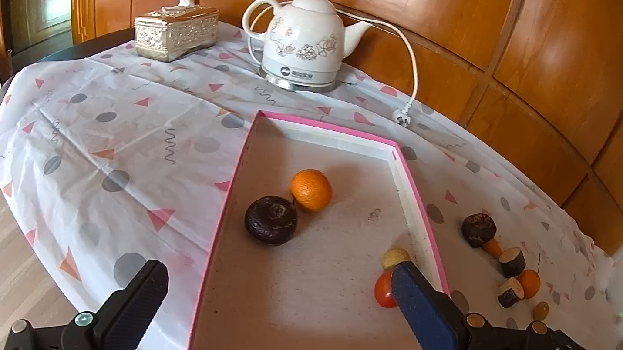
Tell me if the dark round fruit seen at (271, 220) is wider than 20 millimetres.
yes

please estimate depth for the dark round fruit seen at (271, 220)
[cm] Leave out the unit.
20.5

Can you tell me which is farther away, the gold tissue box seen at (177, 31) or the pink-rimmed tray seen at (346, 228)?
gold tissue box

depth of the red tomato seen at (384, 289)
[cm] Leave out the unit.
18.0

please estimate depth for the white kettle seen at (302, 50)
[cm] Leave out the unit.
40.1

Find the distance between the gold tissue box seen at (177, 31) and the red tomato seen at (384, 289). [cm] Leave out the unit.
54.7

